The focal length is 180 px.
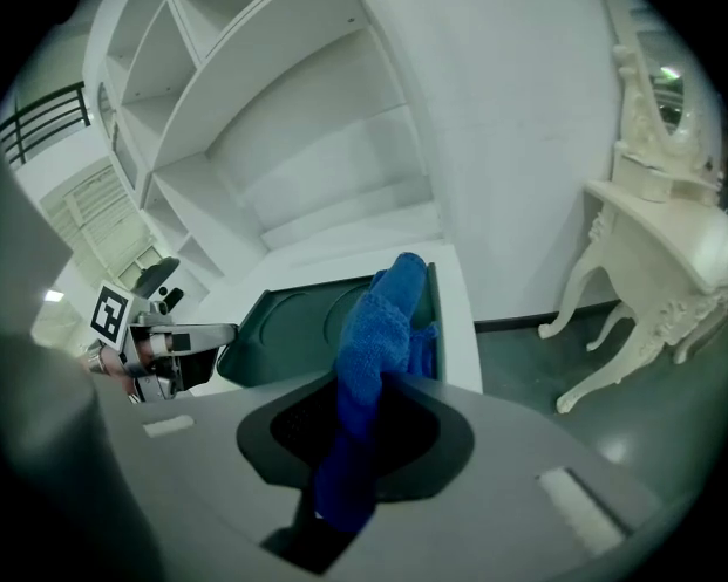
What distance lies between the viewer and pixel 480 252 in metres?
0.568

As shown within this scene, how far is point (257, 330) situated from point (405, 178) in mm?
498

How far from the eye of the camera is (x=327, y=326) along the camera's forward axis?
17.5cm

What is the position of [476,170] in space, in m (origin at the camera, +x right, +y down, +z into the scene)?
(0.318, -0.337, 0.389)

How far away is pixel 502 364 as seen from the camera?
72.9 centimetres

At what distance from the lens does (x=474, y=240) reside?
54.5 cm

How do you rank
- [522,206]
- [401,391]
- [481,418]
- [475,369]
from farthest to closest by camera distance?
[522,206], [475,369], [401,391], [481,418]

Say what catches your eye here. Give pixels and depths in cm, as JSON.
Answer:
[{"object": "cloth", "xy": [375, 328], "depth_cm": 8.9}, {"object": "box", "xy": [290, 321], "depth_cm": 20.2}]

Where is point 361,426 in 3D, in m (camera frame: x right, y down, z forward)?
(-0.001, 0.073, 0.083)

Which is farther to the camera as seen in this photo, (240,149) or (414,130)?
(240,149)

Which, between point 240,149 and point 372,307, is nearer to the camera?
point 372,307

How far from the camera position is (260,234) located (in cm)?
68.5

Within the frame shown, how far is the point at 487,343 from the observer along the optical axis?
82.6 cm

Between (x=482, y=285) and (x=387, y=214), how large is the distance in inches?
20.10

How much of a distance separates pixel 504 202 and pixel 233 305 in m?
0.891

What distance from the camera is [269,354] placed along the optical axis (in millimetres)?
177

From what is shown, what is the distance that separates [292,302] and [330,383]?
0.549ft

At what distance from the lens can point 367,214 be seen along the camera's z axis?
1.696ft
